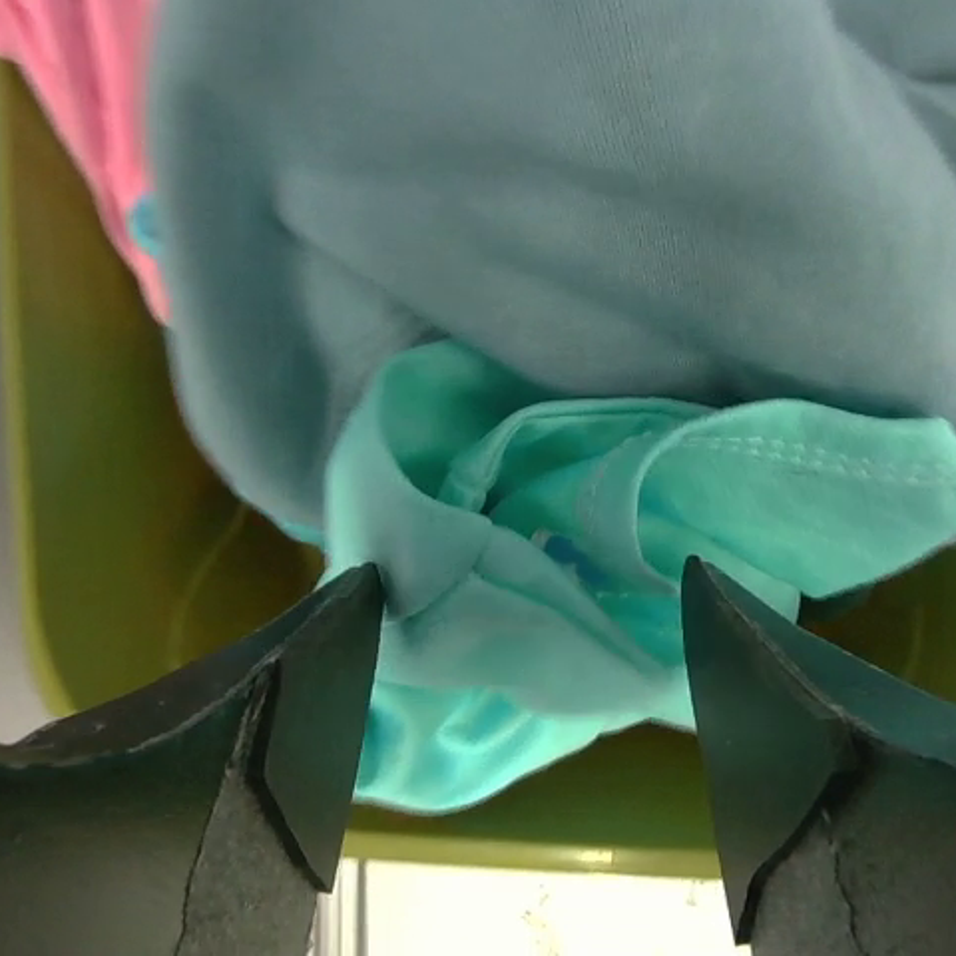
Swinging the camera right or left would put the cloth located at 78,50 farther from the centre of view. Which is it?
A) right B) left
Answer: A
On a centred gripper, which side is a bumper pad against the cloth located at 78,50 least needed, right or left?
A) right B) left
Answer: A
